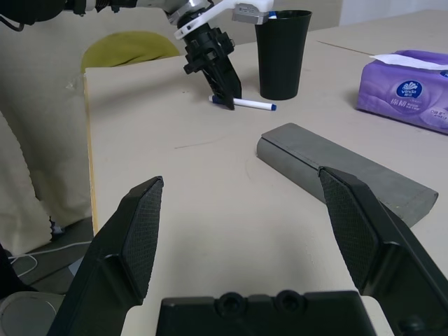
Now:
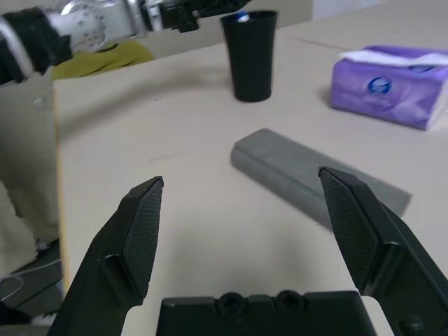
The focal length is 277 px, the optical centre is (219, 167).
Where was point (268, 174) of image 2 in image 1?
[293, 166]
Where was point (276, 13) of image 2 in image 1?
[310, 13]
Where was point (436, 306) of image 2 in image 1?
on the gripper
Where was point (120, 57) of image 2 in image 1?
[148, 51]
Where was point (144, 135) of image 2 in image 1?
[171, 123]
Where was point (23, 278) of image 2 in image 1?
[37, 258]
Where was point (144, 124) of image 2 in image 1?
[171, 113]
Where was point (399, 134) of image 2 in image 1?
[426, 138]
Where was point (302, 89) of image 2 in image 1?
[328, 91]
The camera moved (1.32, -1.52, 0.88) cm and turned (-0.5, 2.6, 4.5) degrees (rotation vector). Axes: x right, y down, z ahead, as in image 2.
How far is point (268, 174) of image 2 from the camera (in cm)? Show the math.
In image 1: (293, 166)
Lens distortion: small
Corrected for the turn = (293, 166) rotated by (0.5, -2.6, -4.5) degrees = (279, 158)
Parallax in y = 158 - 174 = -16 px
Pixels from centre = 158 - 167 = -9 px
Depth = (focal length * move down - pixels from centre * move ahead) / parallax = (277 * (-1.52) - (-9) * 0.88) / (-16) = (-421.04 - (-7.92)) / (-16) = -413.12 / (-16) = 25.8 cm
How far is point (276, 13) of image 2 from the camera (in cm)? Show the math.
In image 1: (310, 13)
Lens distortion: small
Corrected for the turn = (310, 13) rotated by (0.5, -2.6, -4.5) degrees = (284, 6)
Parallax in x = 284 - 276 = 8 px, too small to triangulate
Estimated depth ≈ 37.5 cm
